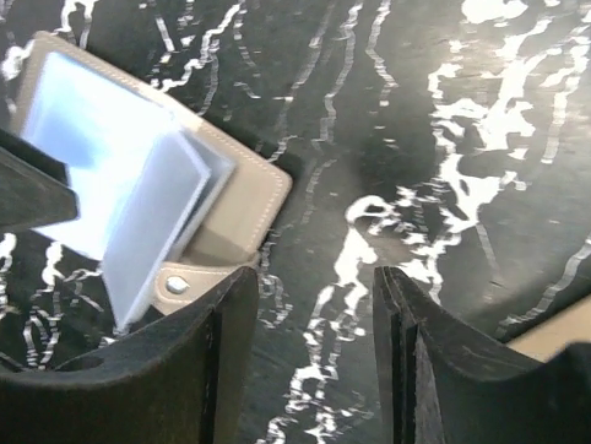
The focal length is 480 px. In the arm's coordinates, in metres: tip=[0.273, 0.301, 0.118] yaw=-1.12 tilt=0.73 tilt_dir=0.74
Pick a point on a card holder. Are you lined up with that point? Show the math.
Card holder: at (229, 237)
Where the gripper would land if lowered vertically: (367, 217)
Offset right in the picture ≈ -0.069 m
Offset up in the picture ≈ -0.011 m
Picture right, in the arm's axes = (cos(yaw), sin(yaw)) = (cos(-1.12), sin(-1.12)) = (0.436, -0.900)
Picture up, in the arm's axes = (-sin(yaw), cos(yaw)) = (0.900, 0.436)
Move = offset right · picture right + offset up · picture up = -0.069 · (0.436, -0.900) + (-0.011) · (0.900, 0.436) = (-0.040, 0.057) m
Goal = tip + move = (0.273, 0.301) + (-0.040, 0.057) = (0.233, 0.358) m
Length of the move = √((-0.040)² + 0.057²) = 0.070 m
Lined up (within 0.02 m)? 0.070 ≥ 0.02, so no
